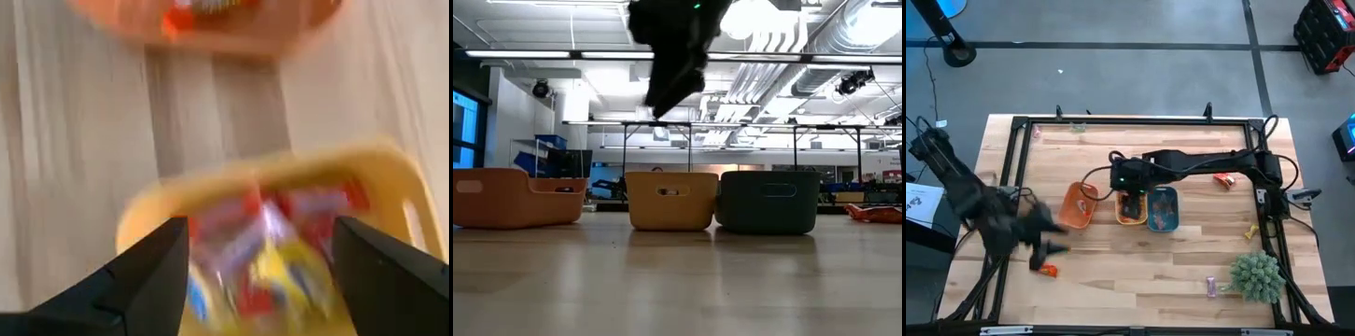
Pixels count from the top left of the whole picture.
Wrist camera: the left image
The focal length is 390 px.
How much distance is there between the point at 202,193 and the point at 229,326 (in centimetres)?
8.0

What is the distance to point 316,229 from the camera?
23.5 cm

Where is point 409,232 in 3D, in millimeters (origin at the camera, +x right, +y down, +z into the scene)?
(100, 35, 211)

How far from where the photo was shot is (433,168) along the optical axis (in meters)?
0.25

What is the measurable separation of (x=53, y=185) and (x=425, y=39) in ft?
0.88

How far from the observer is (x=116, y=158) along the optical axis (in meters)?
0.26

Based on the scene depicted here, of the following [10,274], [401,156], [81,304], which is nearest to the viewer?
[81,304]

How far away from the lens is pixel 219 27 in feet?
0.83

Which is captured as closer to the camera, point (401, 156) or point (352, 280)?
point (352, 280)

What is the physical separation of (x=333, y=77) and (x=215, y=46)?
82 mm

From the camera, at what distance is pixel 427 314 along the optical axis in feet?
0.21

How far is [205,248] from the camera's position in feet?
0.77

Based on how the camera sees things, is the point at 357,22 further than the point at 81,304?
Yes

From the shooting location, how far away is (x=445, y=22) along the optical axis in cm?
26.2

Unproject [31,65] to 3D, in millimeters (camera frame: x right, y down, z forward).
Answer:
(-134, -71, 271)

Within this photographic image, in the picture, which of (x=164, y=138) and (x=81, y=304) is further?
(x=164, y=138)

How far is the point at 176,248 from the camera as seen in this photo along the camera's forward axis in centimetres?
8.9

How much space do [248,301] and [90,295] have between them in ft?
0.60

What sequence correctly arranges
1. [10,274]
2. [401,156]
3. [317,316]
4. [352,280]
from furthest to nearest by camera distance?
[10,274] → [317,316] → [401,156] → [352,280]

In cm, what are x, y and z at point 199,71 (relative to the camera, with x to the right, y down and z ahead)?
(-1.7, -6.5, 26.5)

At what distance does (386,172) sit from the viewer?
0.21 meters

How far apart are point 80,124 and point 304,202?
0.16 metres

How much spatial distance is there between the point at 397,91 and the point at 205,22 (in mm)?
134
